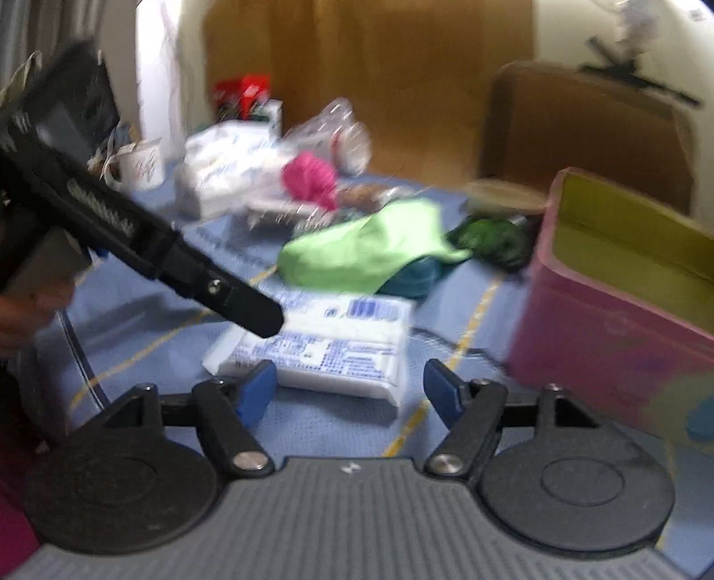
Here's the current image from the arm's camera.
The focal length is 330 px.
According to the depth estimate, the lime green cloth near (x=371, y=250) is 0.22 m from the camera.
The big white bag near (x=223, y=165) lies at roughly 0.36 m from the camera.
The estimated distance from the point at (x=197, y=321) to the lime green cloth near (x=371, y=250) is 0.13 m.
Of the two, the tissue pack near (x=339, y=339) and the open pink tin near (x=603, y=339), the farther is the tissue pack.
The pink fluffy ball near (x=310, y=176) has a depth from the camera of 0.35 m.
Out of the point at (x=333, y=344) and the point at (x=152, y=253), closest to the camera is the point at (x=152, y=253).
